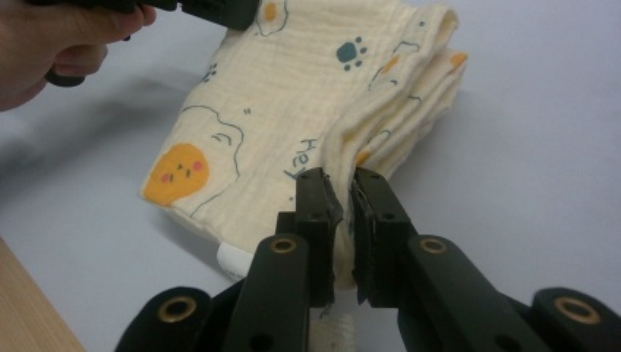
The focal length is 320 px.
<question>dist pixel (514,182) to the cloth at (293,96)?
a) 0.073 m
b) 0.169 m
c) 0.111 m
d) 0.258 m</question>
<answer>c</answer>
<question>Let me check the distance from the white label at (235,260) to pixel (554,121).
a) 0.041 m
b) 0.082 m
c) 0.166 m</question>
<answer>c</answer>
<question>The cloth at (293,96) vs pixel (419,297): is the first one nearer the camera?
a) Yes
b) No</question>
<answer>b</answer>
<question>Please estimate how far pixel (160,219) lies from pixel (419,297).
a) 0.094 m
b) 0.315 m
c) 0.172 m</question>
<answer>c</answer>
